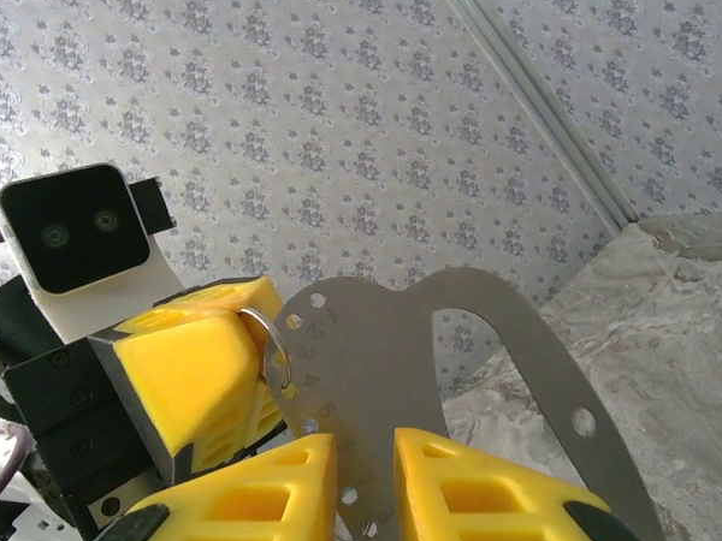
Of the thin perforated metal plate at pixel column 479, row 348 and the spot at column 619, row 451, which one is farther from the camera?
(A) the spot at column 619, row 451
(B) the thin perforated metal plate at pixel column 479, row 348
B
how far apart the spot at column 406, row 336 and the spot at column 619, row 451
(A) 6.5 centimeters
(B) 10.1 centimeters
A
I need to know which is nearer the camera, the spot at column 406, row 336 or the spot at column 268, row 64.
(A) the spot at column 268, row 64
(B) the spot at column 406, row 336
B
